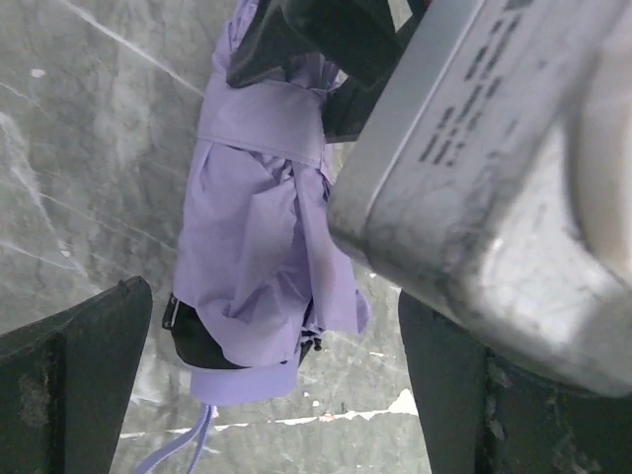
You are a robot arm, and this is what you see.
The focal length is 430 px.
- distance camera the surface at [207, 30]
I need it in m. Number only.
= 0.212
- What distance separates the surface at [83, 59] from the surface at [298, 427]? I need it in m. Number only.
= 0.217
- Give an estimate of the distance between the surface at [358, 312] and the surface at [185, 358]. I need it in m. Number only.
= 0.082
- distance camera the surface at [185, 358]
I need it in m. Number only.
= 0.181
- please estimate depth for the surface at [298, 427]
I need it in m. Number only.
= 0.239
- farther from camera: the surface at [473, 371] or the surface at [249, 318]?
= surface at [249, 318]
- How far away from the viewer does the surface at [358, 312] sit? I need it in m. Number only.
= 0.206
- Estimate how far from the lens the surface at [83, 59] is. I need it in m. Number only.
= 0.185
